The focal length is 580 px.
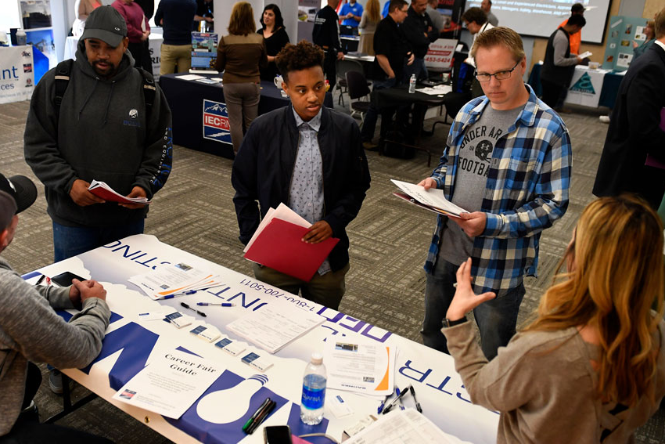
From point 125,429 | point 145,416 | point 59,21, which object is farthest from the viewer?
point 59,21

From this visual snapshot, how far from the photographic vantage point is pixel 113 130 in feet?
7.88

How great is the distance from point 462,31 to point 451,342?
515 inches

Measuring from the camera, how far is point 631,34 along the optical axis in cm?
1060

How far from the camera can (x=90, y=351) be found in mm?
1700

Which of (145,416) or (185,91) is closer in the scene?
(145,416)

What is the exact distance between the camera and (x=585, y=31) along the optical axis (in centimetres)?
1158

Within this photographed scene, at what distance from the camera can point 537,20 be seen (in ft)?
39.5

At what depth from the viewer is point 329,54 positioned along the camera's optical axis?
26.2ft

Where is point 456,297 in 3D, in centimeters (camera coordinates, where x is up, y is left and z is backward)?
(-18, -30, -144)

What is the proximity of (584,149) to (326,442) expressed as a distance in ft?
23.2

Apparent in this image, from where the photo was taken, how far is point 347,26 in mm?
12031

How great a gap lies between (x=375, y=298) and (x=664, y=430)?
5.23 feet

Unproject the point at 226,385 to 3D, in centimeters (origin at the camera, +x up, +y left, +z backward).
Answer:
(-47, 31, -168)

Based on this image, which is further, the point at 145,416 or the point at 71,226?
the point at 71,226

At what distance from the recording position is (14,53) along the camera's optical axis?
25.2 ft

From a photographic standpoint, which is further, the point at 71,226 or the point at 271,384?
the point at 71,226

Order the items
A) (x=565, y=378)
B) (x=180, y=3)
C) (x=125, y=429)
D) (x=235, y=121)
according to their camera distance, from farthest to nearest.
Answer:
(x=180, y=3), (x=235, y=121), (x=125, y=429), (x=565, y=378)

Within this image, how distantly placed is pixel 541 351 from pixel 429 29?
7642 millimetres

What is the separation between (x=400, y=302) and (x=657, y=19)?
206cm

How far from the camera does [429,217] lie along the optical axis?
16.5 ft

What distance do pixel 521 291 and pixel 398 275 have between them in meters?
1.77

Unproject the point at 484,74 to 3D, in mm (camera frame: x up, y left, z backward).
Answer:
(501, -515, -1994)
